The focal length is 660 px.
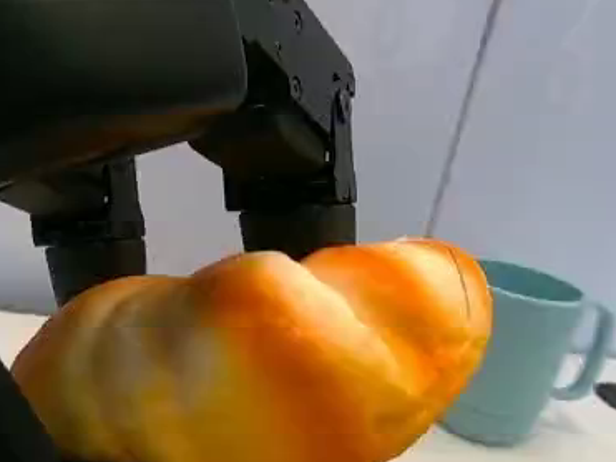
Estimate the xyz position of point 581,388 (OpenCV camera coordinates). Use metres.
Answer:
(0.162, 0.094, 0.395)

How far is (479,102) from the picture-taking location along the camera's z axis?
1.482ft

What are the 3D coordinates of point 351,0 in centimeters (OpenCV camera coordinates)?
(2.6, -14.2, 41.8)

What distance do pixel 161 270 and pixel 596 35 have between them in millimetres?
328

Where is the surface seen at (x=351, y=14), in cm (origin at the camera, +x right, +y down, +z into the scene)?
(2.6, -13.5, 42.1)

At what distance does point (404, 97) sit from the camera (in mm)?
444

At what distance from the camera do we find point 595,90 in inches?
18.07

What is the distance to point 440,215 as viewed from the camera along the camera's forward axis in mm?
475

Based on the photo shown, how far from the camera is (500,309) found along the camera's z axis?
33.7cm

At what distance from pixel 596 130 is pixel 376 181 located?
0.155 m

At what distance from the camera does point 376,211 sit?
0.468 m

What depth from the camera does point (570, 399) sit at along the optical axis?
0.397 m

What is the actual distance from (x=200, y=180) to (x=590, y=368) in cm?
26.9

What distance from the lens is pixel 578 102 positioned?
0.460m

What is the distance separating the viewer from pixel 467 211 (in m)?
0.477
